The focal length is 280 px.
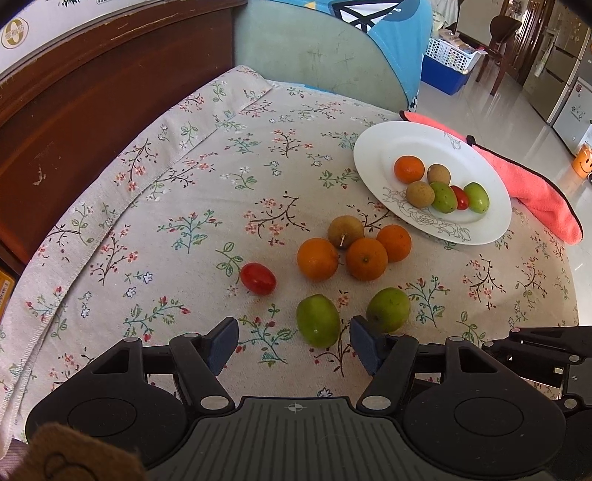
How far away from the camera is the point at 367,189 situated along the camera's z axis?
0.275m

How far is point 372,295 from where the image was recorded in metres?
0.211

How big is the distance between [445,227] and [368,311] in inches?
5.13

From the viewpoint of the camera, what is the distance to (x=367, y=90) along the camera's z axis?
397mm

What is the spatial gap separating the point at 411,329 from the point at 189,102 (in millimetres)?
352

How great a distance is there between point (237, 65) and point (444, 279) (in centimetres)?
48.9

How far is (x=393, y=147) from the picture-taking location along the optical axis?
0.317 metres

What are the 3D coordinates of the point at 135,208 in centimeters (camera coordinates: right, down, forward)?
(-16.3, -4.8, 24.3)

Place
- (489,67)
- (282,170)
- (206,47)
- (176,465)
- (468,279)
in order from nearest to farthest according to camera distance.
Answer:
(176,465) → (468,279) → (282,170) → (206,47) → (489,67)

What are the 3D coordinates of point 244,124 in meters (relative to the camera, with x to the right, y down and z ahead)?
(-0.070, -0.176, 0.336)

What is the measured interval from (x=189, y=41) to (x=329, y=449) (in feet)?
1.380

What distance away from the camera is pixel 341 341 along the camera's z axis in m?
0.190

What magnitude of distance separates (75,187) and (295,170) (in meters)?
0.232

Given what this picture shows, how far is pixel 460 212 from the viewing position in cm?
26.6

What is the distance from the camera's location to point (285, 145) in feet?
1.010

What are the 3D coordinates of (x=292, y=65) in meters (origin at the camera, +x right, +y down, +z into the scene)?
(-0.007, -0.330, 0.398)

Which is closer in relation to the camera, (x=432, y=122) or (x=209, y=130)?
(x=209, y=130)

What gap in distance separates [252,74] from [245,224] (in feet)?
0.999

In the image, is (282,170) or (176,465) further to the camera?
(282,170)

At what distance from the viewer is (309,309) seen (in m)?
0.176

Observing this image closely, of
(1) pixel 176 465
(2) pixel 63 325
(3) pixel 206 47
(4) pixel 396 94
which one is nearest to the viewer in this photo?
(1) pixel 176 465

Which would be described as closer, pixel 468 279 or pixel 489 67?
pixel 468 279

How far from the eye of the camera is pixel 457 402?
0.174 ft
